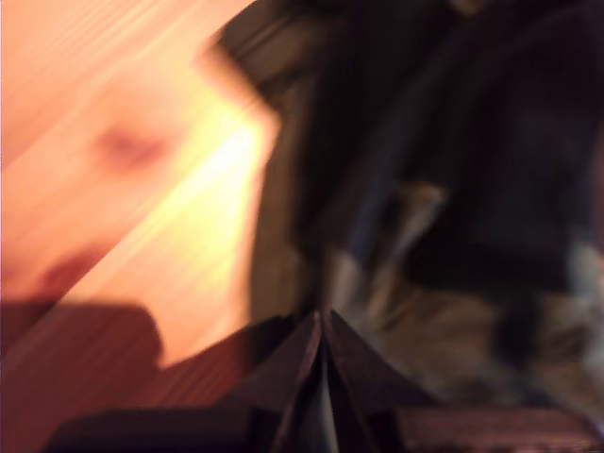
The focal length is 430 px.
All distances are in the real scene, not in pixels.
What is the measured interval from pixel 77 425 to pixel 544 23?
231mm

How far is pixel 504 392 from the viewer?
0.611 feet

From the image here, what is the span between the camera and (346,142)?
0.18 meters

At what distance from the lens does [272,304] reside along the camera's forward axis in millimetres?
169

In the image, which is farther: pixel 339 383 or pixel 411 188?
pixel 411 188

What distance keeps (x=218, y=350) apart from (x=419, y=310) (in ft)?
0.28

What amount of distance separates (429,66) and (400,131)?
33 millimetres

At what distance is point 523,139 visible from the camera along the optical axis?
191mm

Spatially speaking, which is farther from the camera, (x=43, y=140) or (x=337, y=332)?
(x=43, y=140)

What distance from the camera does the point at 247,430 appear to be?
2.14 inches

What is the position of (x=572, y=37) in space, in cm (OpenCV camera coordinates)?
(11.9, -9.1, 19.5)

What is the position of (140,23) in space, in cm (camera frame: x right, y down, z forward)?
(-6.7, -8.3, 16.7)

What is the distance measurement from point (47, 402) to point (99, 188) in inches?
3.06

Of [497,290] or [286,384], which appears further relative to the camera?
[497,290]

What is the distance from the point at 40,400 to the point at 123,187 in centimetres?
8.0

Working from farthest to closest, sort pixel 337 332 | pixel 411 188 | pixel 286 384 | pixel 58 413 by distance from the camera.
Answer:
pixel 411 188
pixel 58 413
pixel 337 332
pixel 286 384

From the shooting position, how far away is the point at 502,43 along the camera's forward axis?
0.638ft

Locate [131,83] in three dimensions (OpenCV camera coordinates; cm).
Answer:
(-6.9, -5.8, 16.4)

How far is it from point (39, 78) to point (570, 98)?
219 millimetres

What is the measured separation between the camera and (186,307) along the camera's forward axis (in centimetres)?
16.2

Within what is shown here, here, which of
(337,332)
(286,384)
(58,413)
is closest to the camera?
(286,384)

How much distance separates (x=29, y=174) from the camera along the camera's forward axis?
154 millimetres

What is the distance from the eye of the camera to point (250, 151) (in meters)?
0.17
